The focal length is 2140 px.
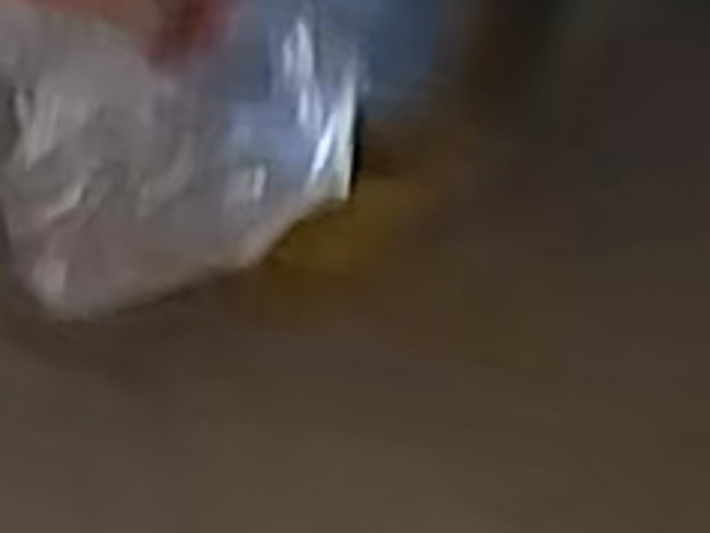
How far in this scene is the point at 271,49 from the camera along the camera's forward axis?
0.743m

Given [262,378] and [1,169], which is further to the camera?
[262,378]

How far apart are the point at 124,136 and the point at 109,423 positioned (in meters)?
0.767

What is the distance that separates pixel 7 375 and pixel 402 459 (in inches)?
11.00

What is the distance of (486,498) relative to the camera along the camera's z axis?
4.843 feet

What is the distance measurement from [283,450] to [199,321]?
10.5 cm

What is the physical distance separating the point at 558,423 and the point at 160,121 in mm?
773

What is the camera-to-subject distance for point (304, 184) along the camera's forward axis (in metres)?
0.738

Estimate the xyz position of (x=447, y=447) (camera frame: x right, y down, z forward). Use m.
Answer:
(0.061, 0.122, 1.479)

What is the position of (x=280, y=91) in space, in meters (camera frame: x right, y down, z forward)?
(-0.026, -0.060, 0.740)

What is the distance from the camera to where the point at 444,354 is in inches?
58.17

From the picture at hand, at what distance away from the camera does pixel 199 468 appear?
1.494 meters

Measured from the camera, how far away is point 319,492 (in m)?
1.486

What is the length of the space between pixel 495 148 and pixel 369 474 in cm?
24.3

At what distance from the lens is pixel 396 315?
1.481m

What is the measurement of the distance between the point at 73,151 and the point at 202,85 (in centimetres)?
5.8

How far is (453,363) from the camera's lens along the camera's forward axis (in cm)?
147.8

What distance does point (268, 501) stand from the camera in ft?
4.884

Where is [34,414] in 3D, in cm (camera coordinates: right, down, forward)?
(-22.4, 10.5, 149.3)
